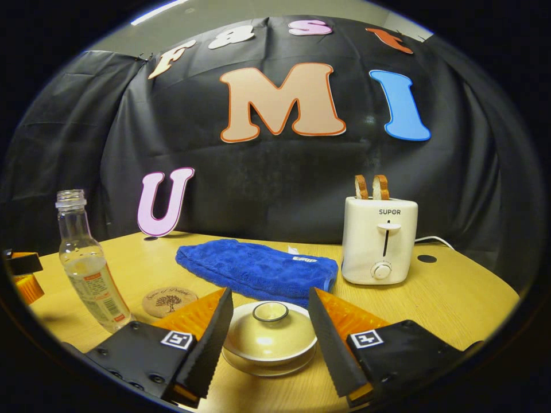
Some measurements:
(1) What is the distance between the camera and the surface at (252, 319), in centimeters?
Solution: 12.9 cm
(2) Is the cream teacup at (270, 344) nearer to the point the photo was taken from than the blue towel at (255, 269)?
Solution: Yes
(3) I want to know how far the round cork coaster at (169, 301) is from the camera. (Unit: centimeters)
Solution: 21.8 cm
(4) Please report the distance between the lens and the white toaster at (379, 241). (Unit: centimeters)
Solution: 26.0 cm
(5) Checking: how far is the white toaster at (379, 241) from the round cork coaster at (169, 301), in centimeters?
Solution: 35.3 cm
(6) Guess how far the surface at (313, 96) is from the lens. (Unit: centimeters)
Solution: 46.3 cm
